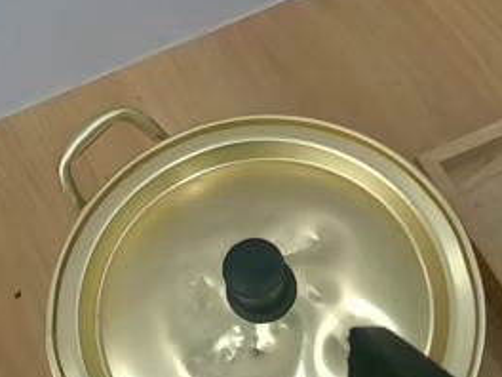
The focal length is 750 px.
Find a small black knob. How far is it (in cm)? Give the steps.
Location: (259, 277)
Edge pixels: (224, 287), (293, 273)
Size in pixels = √((293 − 224)² + (287 − 273)²) = 70 px
Real size ≈ 2.6 cm
Distance from the camera = focal length × real size ÷ size in pixels = 750 × 2.6 ÷ 70 = 27.9 cm
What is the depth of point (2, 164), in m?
0.43
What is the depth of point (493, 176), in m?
0.37
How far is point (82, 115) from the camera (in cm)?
44.5
